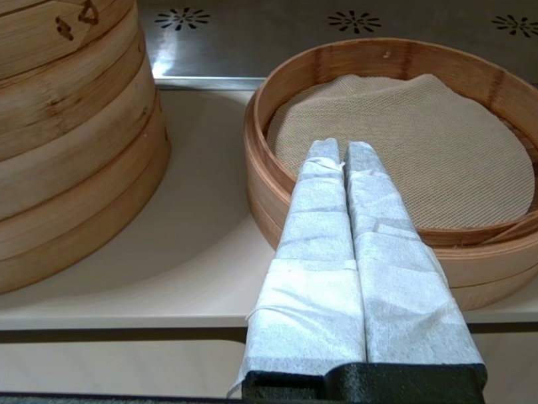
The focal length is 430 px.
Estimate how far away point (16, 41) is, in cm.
23.2
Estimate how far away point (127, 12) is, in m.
0.311
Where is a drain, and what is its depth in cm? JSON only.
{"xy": [180, 18], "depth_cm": 60.0}
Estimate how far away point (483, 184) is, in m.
0.351
